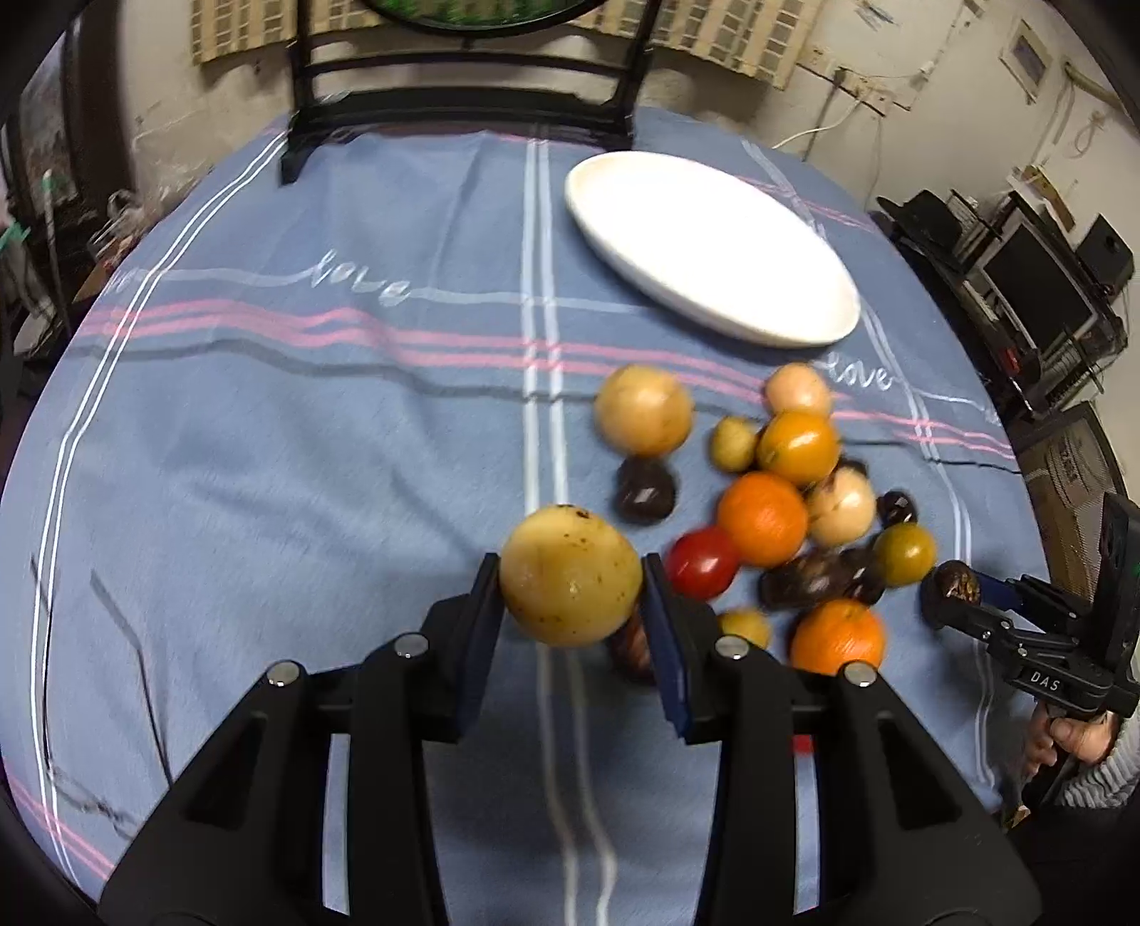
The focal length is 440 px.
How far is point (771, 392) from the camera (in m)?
0.245
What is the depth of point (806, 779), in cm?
13.6
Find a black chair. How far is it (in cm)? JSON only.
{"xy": [464, 93], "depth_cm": 32.5}
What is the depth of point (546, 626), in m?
0.099
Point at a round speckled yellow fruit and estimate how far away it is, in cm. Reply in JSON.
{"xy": [570, 591], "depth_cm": 9.7}
